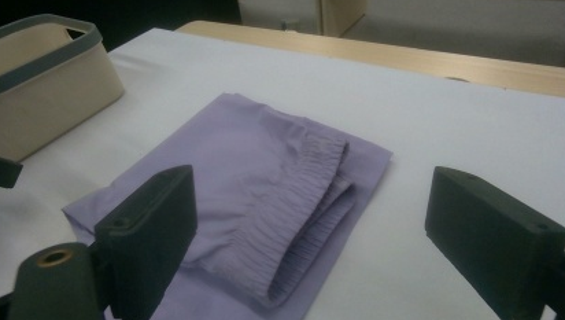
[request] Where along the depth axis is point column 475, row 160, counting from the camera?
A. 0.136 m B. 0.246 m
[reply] B. 0.246 m
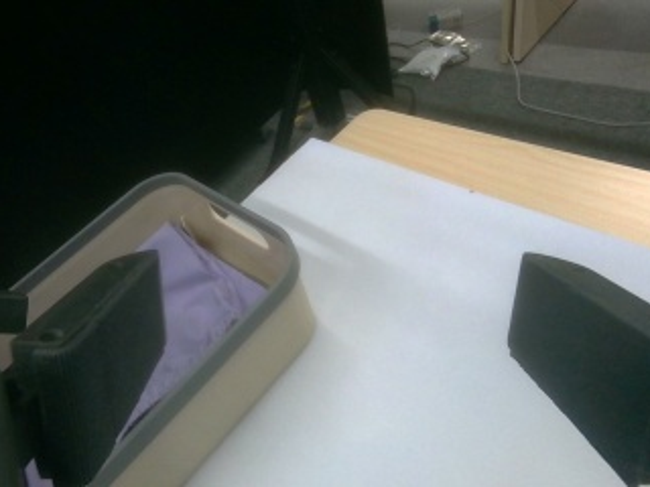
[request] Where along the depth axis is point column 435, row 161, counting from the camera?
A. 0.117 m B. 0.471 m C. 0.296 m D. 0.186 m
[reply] B. 0.471 m
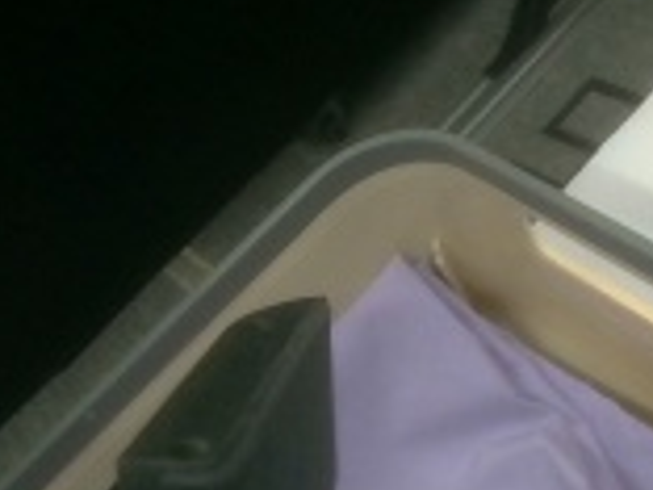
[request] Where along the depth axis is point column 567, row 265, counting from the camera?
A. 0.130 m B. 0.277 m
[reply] B. 0.277 m
